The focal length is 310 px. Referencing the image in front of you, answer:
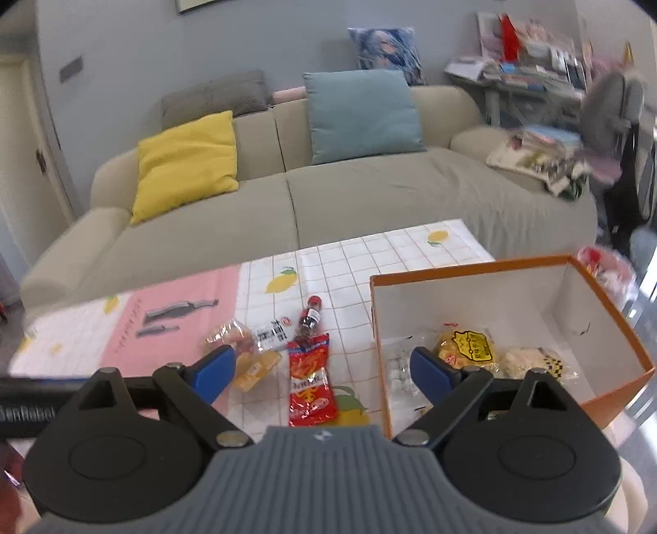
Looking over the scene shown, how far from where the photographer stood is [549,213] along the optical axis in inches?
28.27

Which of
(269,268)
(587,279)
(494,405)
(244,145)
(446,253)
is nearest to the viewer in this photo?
(494,405)

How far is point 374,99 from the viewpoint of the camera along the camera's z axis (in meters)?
1.050

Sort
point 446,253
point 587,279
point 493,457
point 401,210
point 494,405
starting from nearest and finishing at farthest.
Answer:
point 493,457, point 494,405, point 587,279, point 446,253, point 401,210

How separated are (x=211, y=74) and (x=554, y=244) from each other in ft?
5.066

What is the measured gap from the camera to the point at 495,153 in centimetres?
95.4

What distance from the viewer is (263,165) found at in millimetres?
1189

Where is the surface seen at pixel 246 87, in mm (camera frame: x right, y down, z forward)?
(-340, -833, 1132)

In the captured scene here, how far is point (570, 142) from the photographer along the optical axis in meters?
0.705

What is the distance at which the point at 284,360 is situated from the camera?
1.382ft

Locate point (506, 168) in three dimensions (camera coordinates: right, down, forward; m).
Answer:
(0.628, -0.376, 0.878)

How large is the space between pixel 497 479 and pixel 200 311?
560 mm

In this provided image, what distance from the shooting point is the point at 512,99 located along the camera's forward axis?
1154mm

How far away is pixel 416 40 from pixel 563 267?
1418 millimetres

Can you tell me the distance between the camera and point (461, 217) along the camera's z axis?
71.0cm

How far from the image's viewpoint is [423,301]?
1.214 ft

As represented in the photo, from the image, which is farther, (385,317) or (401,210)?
(401,210)

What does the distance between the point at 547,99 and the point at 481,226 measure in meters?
0.820

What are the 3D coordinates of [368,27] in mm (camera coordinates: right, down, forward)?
(207, -1187, 1091)

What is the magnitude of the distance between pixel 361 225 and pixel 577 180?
75.2 cm

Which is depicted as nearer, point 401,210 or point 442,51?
point 401,210

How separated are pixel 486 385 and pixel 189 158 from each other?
46.67 inches

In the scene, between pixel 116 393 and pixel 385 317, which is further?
pixel 385 317
